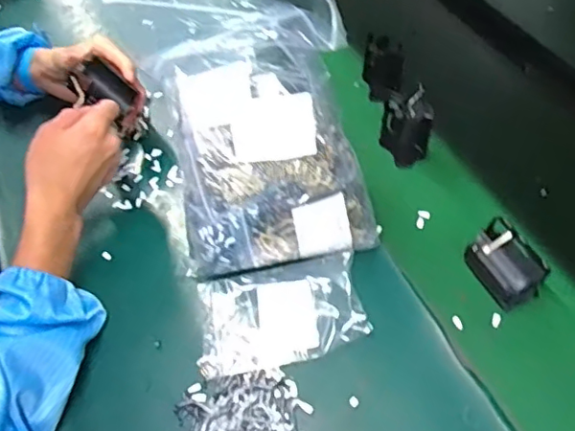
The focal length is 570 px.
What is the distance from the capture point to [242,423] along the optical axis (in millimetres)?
460

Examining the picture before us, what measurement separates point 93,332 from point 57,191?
13.1 centimetres

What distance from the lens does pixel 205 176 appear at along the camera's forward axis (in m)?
0.494

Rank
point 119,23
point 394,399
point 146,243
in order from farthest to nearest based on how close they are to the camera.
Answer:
point 119,23 > point 146,243 > point 394,399

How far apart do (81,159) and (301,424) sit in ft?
0.990

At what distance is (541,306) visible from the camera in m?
0.505

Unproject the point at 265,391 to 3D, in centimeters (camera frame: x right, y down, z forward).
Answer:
(-1.8, 14.7, 47.5)

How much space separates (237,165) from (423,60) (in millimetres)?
557

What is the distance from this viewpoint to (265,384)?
1.569 feet

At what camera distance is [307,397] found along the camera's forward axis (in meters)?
0.472

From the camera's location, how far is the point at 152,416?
0.478 m

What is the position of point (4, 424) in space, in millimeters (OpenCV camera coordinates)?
(-211, 156, 425)

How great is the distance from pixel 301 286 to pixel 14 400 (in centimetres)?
25.6

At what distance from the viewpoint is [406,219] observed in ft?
1.909

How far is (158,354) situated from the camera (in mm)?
510

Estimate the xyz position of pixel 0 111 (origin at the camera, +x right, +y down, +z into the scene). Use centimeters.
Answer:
(-36.1, -13.1, 71.7)

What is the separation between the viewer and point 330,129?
503mm

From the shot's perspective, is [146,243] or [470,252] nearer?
[470,252]

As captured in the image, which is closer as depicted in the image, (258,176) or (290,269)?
(258,176)

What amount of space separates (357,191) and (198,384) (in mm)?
220

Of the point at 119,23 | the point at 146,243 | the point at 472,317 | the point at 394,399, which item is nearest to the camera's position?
the point at 394,399

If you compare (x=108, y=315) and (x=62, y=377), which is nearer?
(x=62, y=377)

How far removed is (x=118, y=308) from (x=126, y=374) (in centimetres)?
6.8
